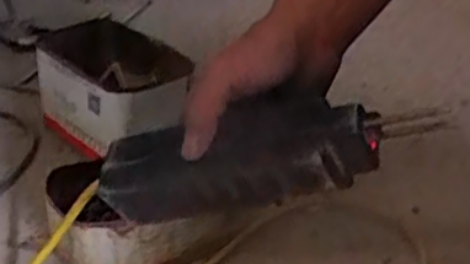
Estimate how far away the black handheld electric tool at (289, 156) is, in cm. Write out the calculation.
Opposite edges: (99, 180), (440, 113)
Real span parallel to the image plane ≈ 22.2 cm
Apparent span = sqrt((440 - 99)^2 + (180 - 113)^2) = 348 px
Focal length ≈ 690 px
Distance from the camera = focal length * real span / apparent span = 690 * 22.2 / 348 = 44.0 cm
